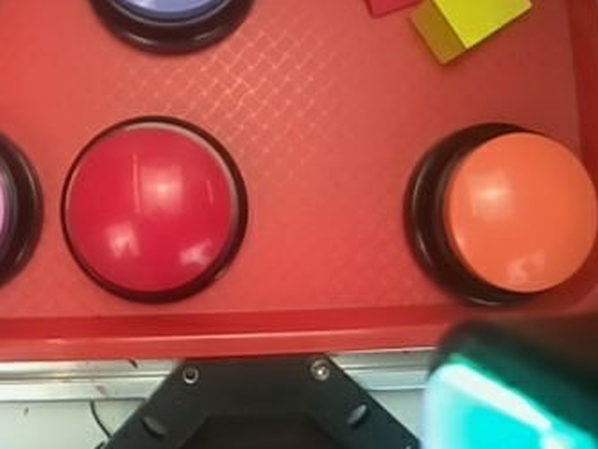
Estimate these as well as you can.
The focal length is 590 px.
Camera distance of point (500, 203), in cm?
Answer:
26.8cm
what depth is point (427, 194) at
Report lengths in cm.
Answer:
28.4cm
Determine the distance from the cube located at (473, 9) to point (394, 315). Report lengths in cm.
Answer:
15.2cm
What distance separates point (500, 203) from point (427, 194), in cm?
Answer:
3.3cm
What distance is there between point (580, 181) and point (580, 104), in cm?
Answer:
6.1cm
